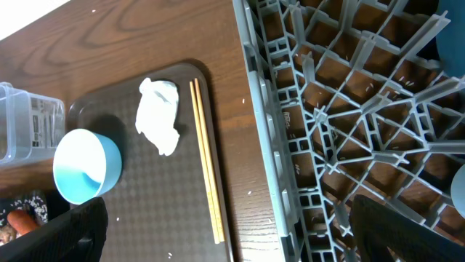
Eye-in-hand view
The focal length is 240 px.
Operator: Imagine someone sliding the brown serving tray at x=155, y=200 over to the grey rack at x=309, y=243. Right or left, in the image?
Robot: Right
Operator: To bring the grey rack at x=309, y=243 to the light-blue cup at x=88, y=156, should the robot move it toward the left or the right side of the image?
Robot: Left
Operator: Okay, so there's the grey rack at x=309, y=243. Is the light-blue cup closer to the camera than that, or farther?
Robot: Farther
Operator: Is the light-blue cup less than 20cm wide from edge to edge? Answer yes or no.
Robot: Yes
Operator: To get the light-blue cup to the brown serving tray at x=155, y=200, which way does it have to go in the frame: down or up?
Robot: Down
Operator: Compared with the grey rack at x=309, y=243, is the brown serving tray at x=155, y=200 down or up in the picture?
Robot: Up
